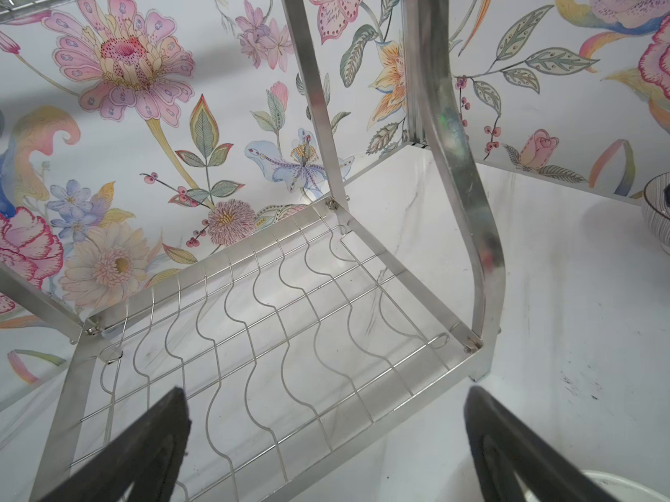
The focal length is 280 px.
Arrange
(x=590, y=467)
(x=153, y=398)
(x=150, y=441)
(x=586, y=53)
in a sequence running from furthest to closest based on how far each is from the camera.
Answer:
(x=586, y=53), (x=153, y=398), (x=590, y=467), (x=150, y=441)

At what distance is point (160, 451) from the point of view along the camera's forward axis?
0.080 metres

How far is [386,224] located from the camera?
1.504 ft

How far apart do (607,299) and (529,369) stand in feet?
0.380

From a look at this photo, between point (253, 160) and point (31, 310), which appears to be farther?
point (253, 160)

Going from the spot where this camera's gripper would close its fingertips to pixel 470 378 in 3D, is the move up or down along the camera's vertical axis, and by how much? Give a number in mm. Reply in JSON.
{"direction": "down", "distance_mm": 65}

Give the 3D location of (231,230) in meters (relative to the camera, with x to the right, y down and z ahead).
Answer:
(-0.195, -0.037, 0.524)

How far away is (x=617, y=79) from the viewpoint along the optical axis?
380 millimetres

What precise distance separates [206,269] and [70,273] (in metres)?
0.204

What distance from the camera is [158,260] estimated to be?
1.531 ft

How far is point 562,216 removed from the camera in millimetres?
384

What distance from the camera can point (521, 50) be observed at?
0.446m

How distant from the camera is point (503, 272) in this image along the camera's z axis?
0.196 metres

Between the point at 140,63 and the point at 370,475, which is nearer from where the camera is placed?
the point at 370,475

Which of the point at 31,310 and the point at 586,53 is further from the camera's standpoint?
the point at 586,53

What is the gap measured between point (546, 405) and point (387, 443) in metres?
0.138

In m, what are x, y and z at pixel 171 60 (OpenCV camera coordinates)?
(-0.227, -0.247, 0.377)

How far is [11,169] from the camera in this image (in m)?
0.330

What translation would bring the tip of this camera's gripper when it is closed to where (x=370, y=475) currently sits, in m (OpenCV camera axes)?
(0.033, 0.126, 0.145)

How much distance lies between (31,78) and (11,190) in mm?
130

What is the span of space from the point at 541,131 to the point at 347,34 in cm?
37.2

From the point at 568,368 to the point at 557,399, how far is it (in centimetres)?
3.1

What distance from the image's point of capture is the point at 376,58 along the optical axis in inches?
21.74

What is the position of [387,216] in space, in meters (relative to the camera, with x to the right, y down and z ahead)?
(0.086, -0.055, 0.471)

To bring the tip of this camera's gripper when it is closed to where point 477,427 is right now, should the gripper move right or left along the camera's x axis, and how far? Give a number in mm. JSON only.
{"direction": "right", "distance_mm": 48}

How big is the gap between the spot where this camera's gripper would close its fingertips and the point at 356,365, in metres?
0.222

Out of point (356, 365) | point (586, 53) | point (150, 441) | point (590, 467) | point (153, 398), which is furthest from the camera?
point (586, 53)
